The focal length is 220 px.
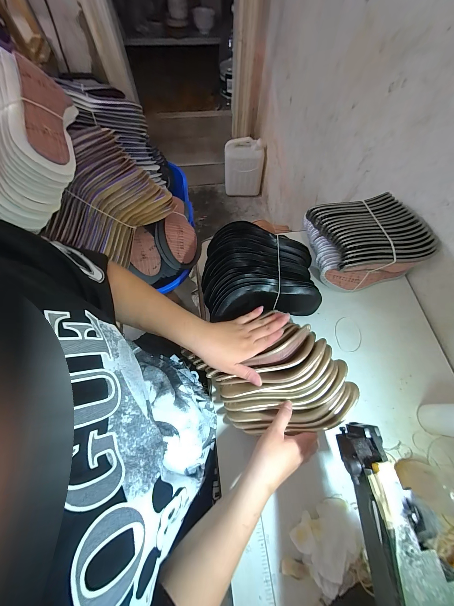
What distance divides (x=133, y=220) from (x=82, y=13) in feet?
4.796

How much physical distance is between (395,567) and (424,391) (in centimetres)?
33.4

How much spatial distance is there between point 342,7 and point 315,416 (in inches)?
43.60

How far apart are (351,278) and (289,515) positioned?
47.7cm

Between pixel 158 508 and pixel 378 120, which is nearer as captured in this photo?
pixel 158 508

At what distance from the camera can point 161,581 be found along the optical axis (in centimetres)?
24.1

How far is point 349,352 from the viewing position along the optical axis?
0.457 meters

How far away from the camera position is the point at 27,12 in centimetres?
108.0

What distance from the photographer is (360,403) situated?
415 mm

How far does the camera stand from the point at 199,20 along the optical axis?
184.4 cm

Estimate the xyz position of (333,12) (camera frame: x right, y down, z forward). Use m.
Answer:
(0.329, -0.880, 0.712)

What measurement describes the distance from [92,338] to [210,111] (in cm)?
206.6

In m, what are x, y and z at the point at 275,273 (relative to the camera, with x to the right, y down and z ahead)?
(0.105, -0.059, 0.462)

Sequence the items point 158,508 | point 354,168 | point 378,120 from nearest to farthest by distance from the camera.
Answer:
point 158,508 → point 378,120 → point 354,168

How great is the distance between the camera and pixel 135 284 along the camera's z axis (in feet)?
1.259

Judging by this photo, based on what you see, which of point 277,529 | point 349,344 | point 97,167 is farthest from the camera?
point 349,344

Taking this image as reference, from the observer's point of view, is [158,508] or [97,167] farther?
[97,167]

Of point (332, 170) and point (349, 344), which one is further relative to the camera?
point (332, 170)

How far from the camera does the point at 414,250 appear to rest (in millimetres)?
418

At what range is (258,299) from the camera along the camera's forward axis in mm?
482

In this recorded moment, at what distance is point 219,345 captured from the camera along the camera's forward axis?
34.6cm

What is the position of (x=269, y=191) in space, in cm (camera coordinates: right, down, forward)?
(29.2, -74.2, 150.9)

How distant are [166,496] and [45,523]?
104 mm
